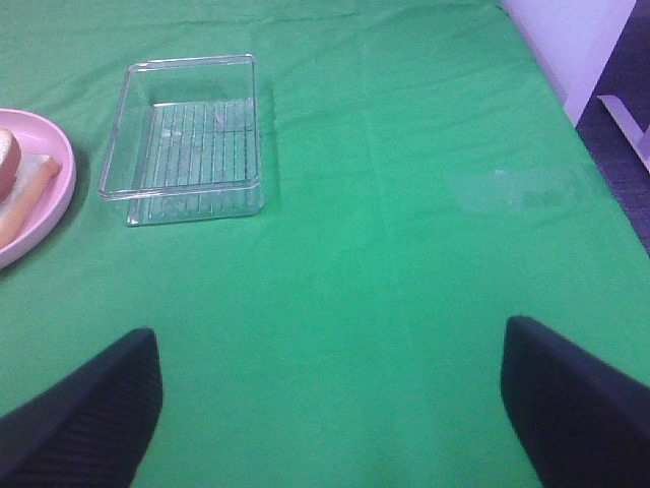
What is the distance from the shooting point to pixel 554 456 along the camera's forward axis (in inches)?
3.89

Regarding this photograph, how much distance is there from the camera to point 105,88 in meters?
0.580

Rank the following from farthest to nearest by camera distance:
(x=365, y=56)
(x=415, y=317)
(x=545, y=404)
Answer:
1. (x=365, y=56)
2. (x=415, y=317)
3. (x=545, y=404)

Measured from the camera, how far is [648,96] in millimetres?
1731

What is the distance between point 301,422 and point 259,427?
0.028 metres

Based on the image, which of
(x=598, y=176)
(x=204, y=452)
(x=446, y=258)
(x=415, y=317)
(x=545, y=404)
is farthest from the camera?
(x=598, y=176)

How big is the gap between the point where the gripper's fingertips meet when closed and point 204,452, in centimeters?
25.5

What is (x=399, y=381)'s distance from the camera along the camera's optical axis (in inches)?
14.20

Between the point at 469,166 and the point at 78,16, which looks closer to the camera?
the point at 469,166

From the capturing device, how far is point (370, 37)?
0.645 meters

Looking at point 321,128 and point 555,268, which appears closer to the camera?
point 555,268

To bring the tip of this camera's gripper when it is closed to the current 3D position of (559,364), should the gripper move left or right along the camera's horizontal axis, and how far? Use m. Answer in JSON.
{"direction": "right", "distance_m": 0.043}

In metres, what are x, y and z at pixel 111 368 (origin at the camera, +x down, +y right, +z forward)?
(0.026, -0.040, 0.095)

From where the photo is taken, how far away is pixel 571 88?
2.162 feet

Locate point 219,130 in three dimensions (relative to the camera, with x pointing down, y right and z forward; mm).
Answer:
(-100, -110, 534)

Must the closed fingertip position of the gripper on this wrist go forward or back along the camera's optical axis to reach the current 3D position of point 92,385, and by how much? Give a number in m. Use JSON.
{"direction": "back", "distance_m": 0.031}

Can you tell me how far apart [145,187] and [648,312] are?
1.439ft

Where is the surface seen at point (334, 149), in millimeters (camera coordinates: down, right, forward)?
(-77, 10, 515)

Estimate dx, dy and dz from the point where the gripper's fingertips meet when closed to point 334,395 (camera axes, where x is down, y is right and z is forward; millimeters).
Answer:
(87, 6, 234)

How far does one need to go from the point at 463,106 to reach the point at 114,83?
0.395 meters

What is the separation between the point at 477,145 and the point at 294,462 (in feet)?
1.133

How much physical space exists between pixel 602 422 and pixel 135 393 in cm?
8.6

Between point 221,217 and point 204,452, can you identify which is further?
point 221,217

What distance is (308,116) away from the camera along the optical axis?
54.8 cm

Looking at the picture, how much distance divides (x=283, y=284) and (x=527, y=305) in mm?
192

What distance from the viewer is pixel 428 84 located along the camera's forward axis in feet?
1.905

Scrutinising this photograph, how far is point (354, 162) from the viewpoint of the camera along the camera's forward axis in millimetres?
504
